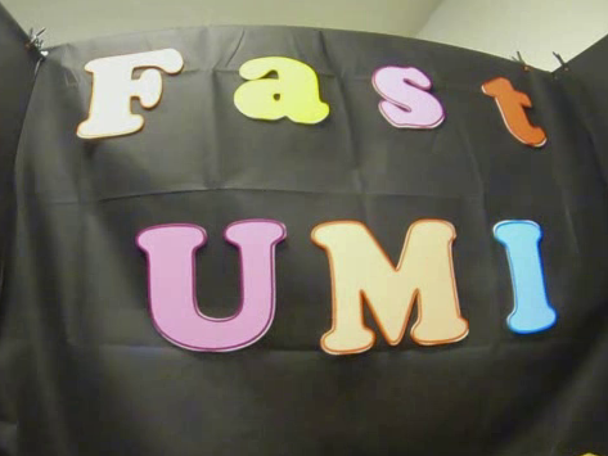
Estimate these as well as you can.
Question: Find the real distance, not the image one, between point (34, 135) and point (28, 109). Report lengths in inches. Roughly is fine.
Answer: 4 in

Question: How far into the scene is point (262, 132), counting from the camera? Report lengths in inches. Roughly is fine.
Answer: 36 in

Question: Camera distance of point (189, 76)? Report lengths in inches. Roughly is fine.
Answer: 38 in

